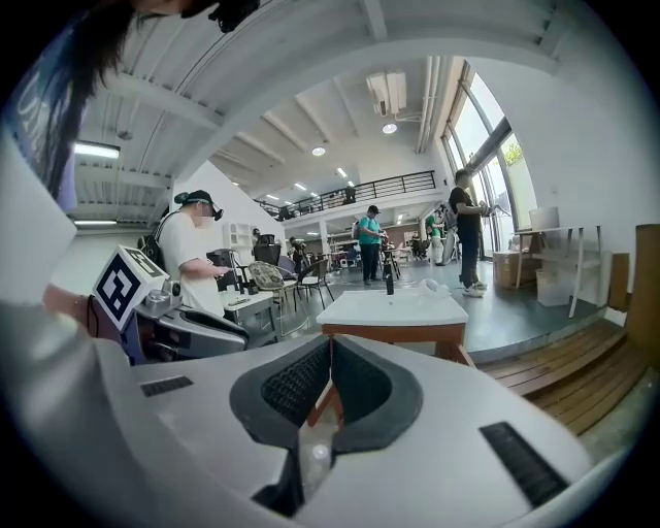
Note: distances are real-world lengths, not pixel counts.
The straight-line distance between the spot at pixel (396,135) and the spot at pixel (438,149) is 1.7 m.
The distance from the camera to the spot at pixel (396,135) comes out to 4.9 m.
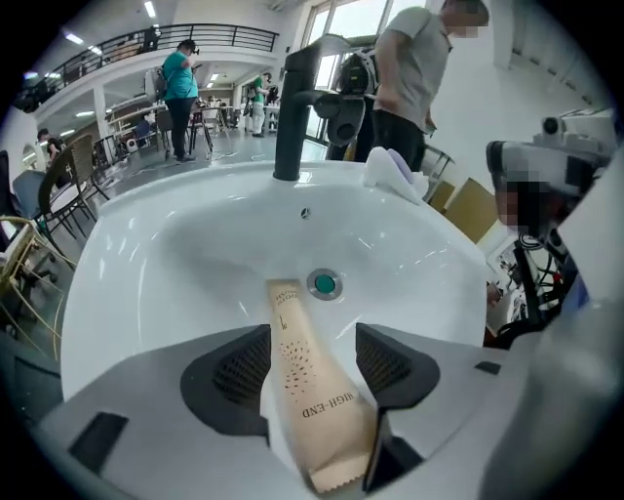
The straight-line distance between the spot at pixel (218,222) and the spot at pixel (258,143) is 3.3 m.
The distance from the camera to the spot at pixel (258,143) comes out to 2.4 m.
